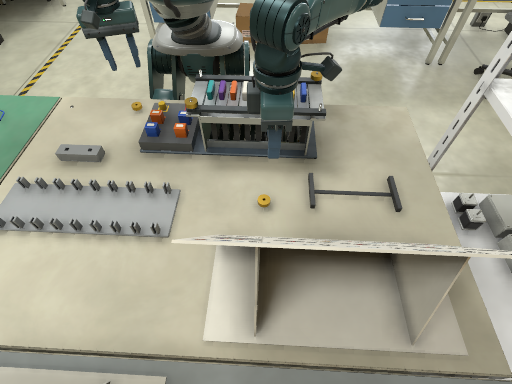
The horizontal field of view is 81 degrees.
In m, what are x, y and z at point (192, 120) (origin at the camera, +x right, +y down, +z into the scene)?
(-0.162, -0.182, 0.765)

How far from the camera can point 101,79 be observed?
2335 mm

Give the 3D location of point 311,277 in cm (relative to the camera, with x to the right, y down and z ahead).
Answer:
(10.1, 15.6, 54.8)

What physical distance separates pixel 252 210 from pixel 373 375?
0.35m

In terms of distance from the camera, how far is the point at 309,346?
0.48m

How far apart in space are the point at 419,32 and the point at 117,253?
3.24 meters

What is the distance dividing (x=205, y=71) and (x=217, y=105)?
1.544 feet

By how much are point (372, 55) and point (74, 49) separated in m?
2.56

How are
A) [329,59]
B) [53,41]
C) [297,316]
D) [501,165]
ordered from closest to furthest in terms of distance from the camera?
[329,59] → [297,316] → [501,165] → [53,41]

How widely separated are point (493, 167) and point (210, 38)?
1.78 meters

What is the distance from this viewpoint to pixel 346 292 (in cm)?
53.1

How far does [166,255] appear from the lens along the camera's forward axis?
57.8 centimetres

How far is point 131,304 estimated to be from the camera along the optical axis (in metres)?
0.52

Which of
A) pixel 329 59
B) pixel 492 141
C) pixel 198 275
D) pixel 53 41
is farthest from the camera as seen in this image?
pixel 53 41

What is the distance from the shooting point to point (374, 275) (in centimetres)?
55.0

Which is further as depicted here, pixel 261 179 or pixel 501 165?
pixel 501 165

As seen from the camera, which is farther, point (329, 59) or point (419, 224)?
point (419, 224)

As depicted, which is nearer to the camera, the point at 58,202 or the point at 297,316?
the point at 297,316

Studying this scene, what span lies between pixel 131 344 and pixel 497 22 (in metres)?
3.96

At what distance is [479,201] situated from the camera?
37.69 inches

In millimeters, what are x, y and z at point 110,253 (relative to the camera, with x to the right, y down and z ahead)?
(-281, 119, 581)

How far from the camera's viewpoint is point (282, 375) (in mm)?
459

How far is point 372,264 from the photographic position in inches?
22.16
